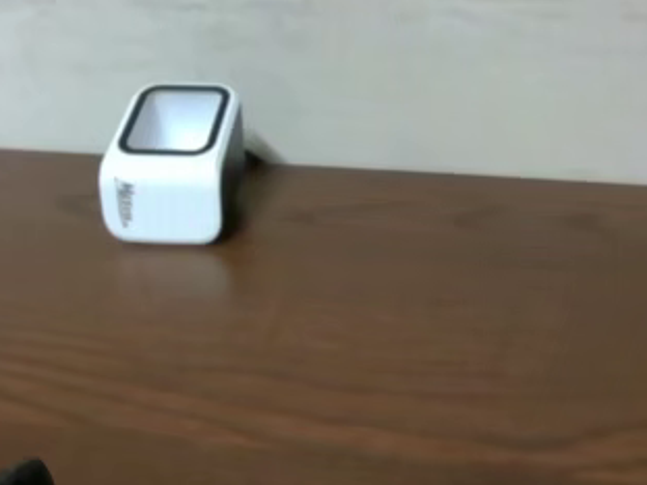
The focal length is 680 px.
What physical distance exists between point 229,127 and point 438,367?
0.804 feet

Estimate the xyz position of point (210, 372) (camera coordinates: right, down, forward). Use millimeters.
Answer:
(-62, 73, 380)

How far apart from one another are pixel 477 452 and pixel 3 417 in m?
0.241

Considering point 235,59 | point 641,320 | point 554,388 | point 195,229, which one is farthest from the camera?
point 235,59

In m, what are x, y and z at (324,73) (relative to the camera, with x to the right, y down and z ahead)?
(0.002, -0.147, 0.594)

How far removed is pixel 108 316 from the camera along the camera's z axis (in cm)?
43.2

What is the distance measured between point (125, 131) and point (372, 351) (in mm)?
256

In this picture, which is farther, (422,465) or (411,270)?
(411,270)

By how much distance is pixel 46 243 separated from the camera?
0.518 meters

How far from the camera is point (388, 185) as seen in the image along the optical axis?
0.589 metres

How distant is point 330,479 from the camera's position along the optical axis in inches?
12.12

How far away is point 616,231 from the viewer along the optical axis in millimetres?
503

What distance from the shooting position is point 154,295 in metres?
0.449

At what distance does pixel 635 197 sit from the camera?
55.3 centimetres

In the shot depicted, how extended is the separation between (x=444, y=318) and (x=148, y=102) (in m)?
0.288

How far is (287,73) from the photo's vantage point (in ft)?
1.972

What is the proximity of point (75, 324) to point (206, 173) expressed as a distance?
13.2 cm

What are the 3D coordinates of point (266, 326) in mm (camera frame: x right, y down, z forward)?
(-34, 52, 416)

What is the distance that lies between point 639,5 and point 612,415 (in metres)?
0.348

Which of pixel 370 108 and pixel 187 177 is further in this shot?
pixel 370 108

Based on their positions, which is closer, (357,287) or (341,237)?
(357,287)

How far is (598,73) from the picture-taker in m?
0.547

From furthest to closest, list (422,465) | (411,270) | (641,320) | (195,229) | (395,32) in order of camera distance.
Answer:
(395,32) > (195,229) > (411,270) > (641,320) > (422,465)
